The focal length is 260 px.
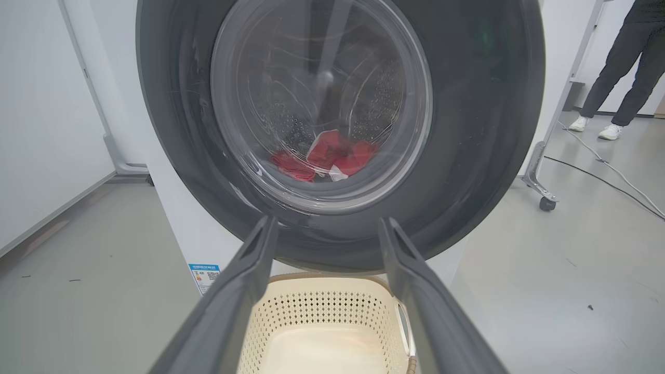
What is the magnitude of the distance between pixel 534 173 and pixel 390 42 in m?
1.06

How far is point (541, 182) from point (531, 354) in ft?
3.13

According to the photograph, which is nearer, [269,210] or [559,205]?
[269,210]

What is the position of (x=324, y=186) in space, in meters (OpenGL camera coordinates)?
(-0.014, -0.005, -0.455)

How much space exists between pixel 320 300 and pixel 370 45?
48.2cm

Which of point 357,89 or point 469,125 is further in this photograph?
point 357,89

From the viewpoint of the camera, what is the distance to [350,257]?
380 mm

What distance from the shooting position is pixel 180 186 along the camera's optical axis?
17.59 inches

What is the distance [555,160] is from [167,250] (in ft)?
6.27

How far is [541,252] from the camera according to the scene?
0.77 m

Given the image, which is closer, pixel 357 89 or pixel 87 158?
pixel 357 89

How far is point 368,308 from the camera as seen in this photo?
0.52 meters

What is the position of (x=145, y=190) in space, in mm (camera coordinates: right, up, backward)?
(-796, -28, -1055)

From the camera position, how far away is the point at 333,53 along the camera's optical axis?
370 mm

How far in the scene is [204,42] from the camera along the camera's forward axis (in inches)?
13.63

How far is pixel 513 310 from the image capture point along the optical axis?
0.59 metres

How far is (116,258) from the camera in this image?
28.53 inches
